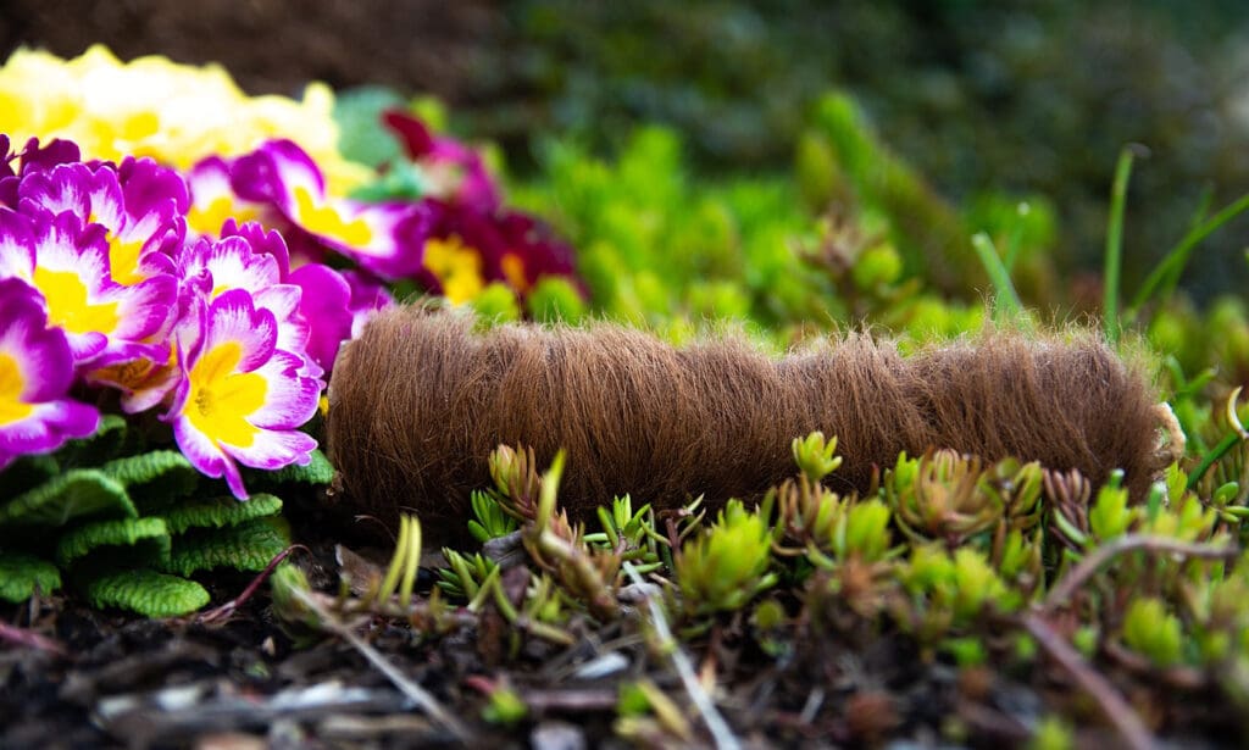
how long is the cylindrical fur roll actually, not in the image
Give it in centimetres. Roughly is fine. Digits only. 15
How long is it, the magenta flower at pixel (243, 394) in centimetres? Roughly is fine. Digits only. 4
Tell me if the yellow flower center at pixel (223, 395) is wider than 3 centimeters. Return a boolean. false
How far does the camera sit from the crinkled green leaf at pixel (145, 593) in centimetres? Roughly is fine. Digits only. 27
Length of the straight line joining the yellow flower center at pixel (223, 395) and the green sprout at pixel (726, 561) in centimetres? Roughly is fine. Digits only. 9
